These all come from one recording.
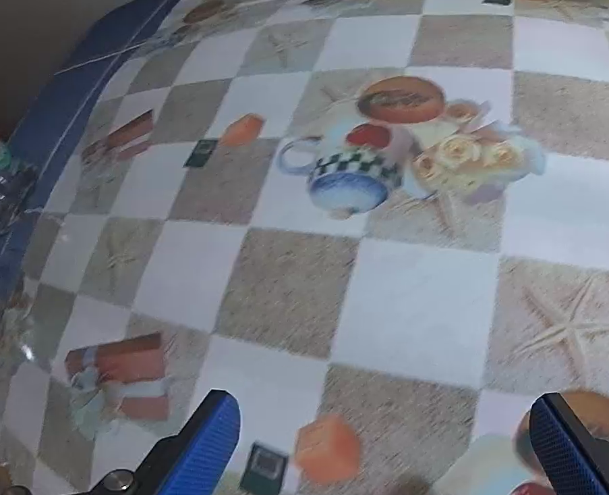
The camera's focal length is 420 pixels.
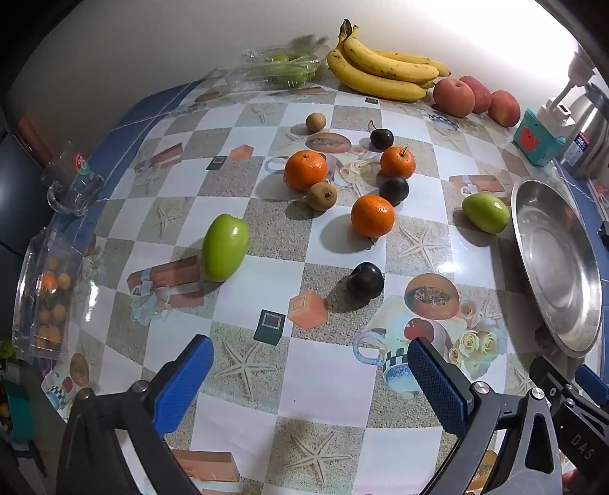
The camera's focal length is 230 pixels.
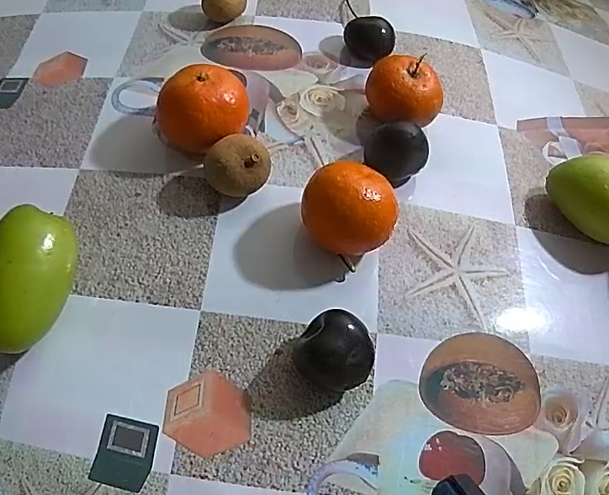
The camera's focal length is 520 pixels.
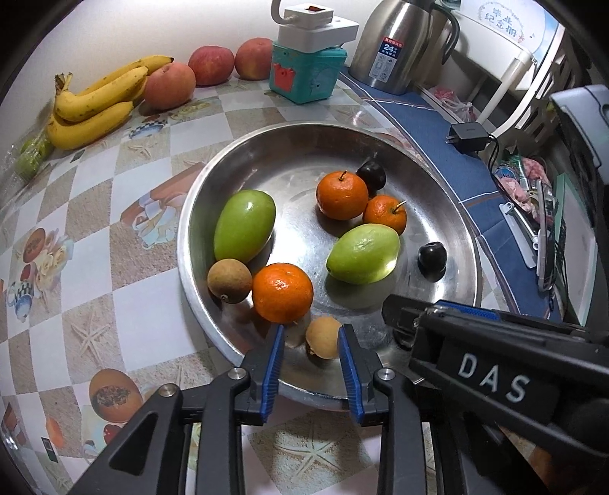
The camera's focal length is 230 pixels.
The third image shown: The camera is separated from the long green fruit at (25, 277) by 0.155 meters.
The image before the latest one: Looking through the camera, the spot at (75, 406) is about 0.164 meters away.
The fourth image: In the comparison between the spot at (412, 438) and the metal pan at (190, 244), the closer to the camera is the spot at (412, 438).
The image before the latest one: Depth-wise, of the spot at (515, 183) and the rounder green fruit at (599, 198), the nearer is the rounder green fruit at (599, 198).
